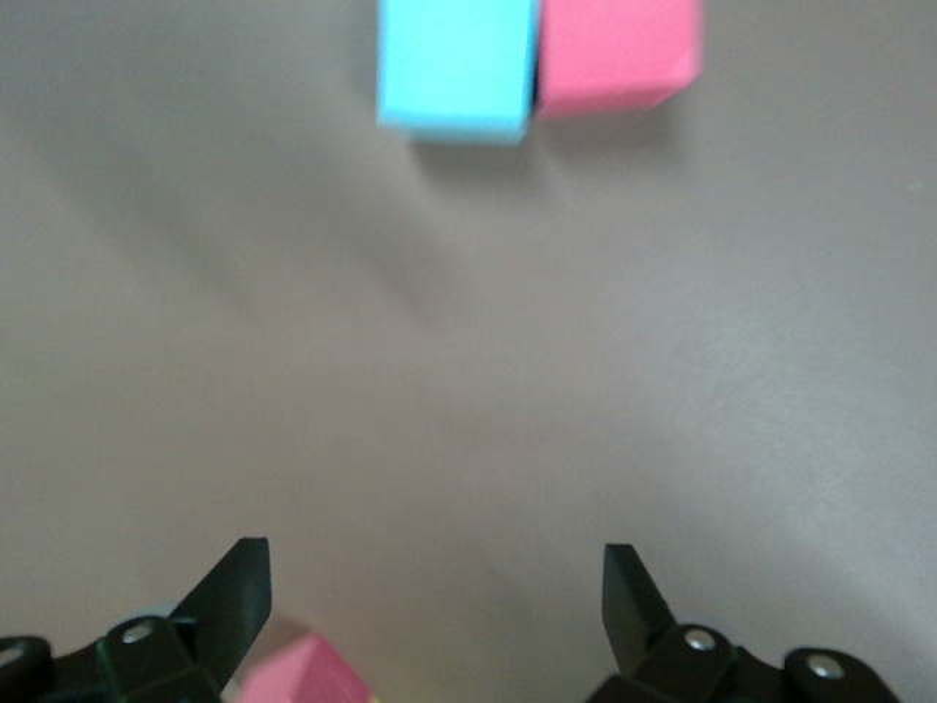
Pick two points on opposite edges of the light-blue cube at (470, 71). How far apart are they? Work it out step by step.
Real size: about 6.3 cm
Endpoints: (378, 71), (533, 71)
Size in pixels = 533 - 378 = 155 px
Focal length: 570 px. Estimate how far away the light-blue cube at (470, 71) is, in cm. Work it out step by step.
Distance from the camera = focal length * real size / size in pixels = 570 * 6.3 / 155 = 23.2 cm
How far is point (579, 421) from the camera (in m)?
0.325
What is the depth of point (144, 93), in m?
0.295
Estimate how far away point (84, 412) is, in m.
0.347
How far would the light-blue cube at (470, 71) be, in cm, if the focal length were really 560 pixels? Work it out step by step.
Distance from the camera = focal length * real size / size in pixels = 560 * 6.3 / 155 = 22.8 cm
